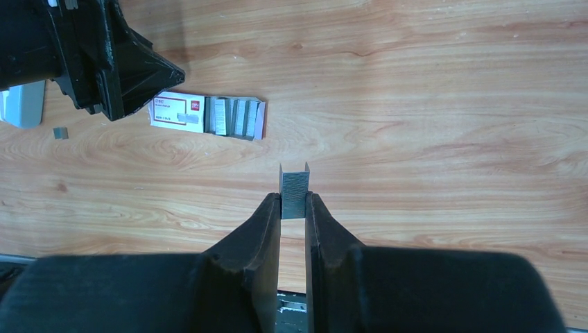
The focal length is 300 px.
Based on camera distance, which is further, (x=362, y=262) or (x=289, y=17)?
(x=289, y=17)

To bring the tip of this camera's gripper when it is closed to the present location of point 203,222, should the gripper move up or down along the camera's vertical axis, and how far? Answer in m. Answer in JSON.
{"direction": "down", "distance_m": 0.050}

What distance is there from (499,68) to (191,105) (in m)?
0.279

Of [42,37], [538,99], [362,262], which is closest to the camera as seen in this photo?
[362,262]

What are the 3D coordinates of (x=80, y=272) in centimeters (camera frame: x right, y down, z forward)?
(-2.3, 1.2, 3.2)

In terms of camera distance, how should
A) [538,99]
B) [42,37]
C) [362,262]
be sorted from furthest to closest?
[538,99] → [42,37] → [362,262]

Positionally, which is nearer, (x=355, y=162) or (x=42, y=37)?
(x=42, y=37)

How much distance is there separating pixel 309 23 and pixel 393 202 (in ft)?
0.599

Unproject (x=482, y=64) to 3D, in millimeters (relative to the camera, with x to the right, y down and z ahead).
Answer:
(155, -81, 237)

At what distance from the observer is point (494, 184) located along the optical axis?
0.254 m

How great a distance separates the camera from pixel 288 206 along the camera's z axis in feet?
0.452

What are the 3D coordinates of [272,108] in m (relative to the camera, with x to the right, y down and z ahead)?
(-0.019, -0.056, 0.295)

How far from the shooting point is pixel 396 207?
283 mm

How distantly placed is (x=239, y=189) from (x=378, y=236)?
0.153 m

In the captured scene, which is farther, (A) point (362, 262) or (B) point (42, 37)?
(B) point (42, 37)

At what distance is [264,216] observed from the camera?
0.356ft

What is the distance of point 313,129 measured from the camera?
11.35 inches

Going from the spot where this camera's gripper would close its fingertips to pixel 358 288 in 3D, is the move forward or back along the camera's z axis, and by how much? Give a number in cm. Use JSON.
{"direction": "back", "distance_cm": 11.5}

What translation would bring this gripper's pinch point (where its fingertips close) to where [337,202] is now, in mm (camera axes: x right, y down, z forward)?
(52, 19, 149)

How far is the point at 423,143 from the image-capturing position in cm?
26.3

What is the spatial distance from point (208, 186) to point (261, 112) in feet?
0.360

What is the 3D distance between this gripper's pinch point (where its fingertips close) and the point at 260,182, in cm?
17.1

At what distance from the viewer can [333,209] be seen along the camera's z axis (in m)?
0.301

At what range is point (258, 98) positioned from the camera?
297 mm

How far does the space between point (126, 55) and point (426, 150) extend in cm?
26.1

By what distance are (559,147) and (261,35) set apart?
0.888 ft

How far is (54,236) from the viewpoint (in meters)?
0.433
